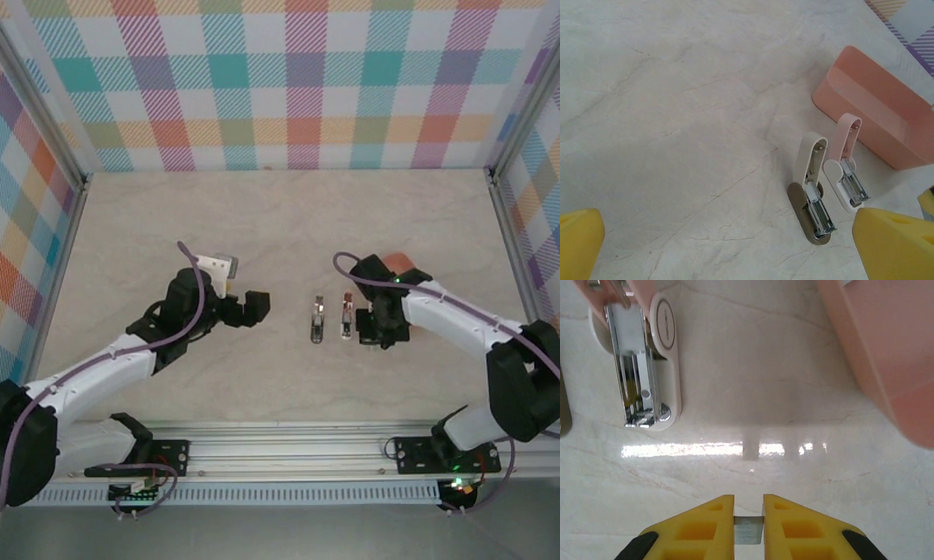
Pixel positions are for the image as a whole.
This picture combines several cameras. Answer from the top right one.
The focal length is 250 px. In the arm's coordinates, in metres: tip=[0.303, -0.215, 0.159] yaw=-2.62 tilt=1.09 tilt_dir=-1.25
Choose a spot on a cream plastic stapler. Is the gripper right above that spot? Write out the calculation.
Cream plastic stapler: at (811, 191)
Where the gripper would land: (667, 262)
Gap right in the image ≈ 0.136 m
Gap up in the image ≈ 0.067 m
Image right, in the arm's axes = (cos(yaw), sin(yaw)) = (cos(-2.62), sin(-2.62)) = (-0.867, -0.498)
Image up, in the arm's axes = (-sin(yaw), cos(yaw)) = (0.498, -0.867)
Move = gap right × image right + gap up × image up = 0.136 × (-0.867, -0.498) + 0.067 × (0.498, -0.867) = (-0.085, -0.126) m
Target = tip + move = (0.303, -0.215) + (-0.085, -0.126) = (0.218, -0.341) m
Distance to move = √((-0.085)² + (-0.126)²) = 0.152 m
Lined up (within 0.02 m)? 0.152 ≥ 0.02, so no
